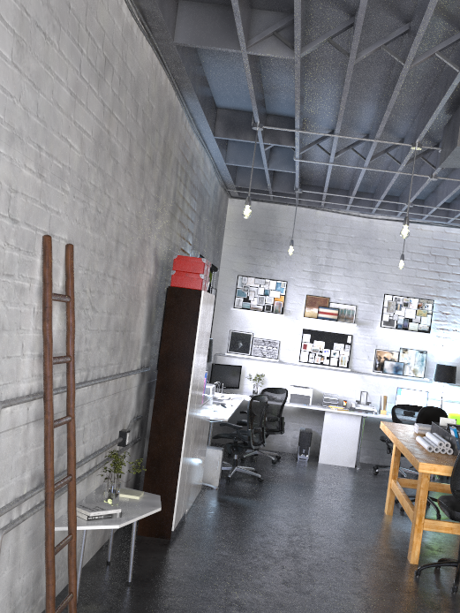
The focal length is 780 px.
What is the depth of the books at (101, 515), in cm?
483.0
